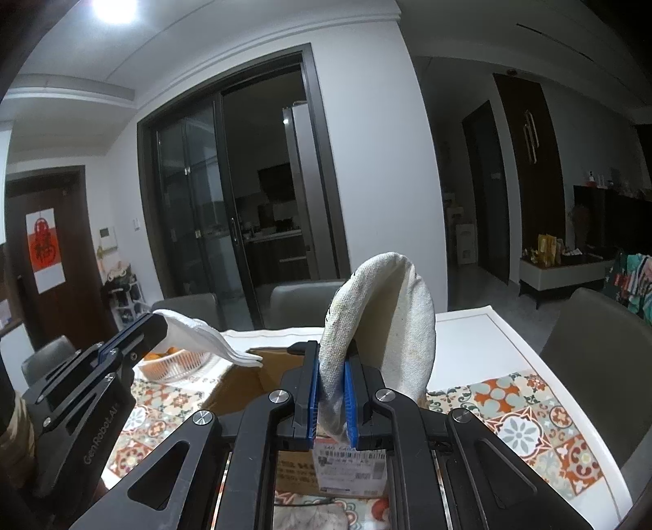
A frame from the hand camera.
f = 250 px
### Measure the oven mitt seen at <391, 318> to the box seen at <245, 383>, straight line. Reply in plain English.
It comes to 0.27m.

### Can you see whether the oven mitt seen at <391, 318> or the box seen at <245, 383> is farther from the camera? Reply in plain English.
Probably the box.

### Calculate the distance from point <197, 388> to point <446, 302>. Reply in plain English.
1.44m

